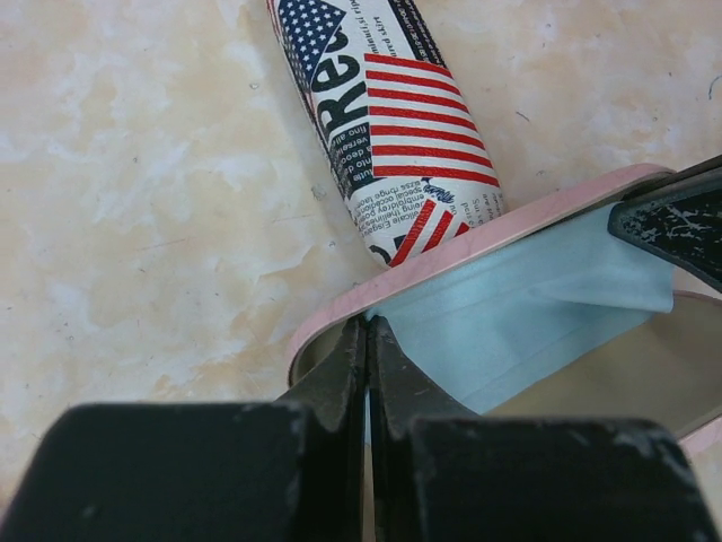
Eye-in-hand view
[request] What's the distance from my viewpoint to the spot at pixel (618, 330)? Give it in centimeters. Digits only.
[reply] 17.6
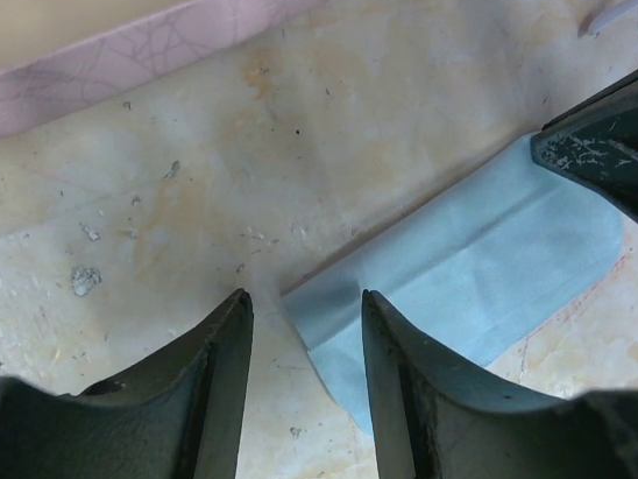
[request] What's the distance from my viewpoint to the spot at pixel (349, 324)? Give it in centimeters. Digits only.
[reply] 16.2
